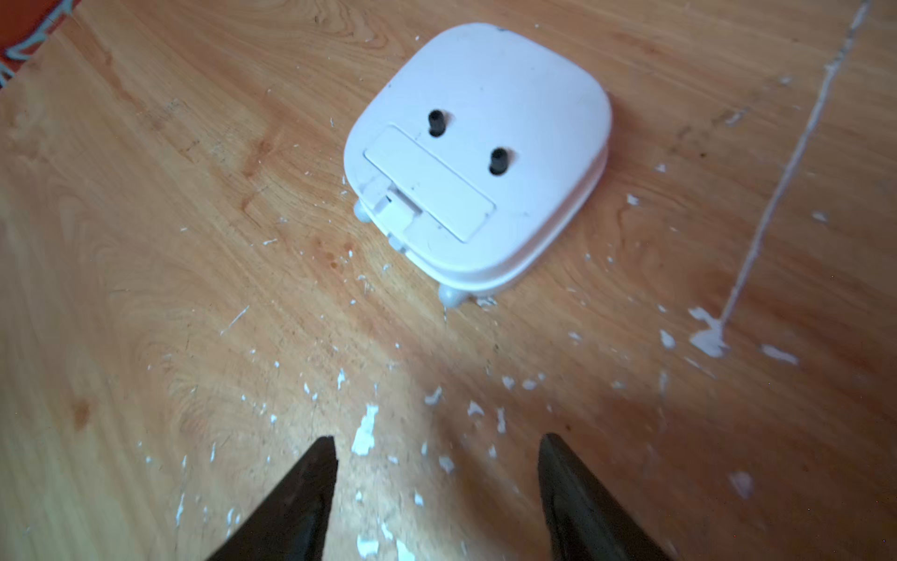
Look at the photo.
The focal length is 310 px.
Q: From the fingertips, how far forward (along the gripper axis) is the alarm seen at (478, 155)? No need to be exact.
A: about 6 centimetres
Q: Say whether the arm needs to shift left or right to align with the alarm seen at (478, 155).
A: right
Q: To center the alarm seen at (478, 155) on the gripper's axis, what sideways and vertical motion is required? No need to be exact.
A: 1 centimetre to the right and 7 centimetres up
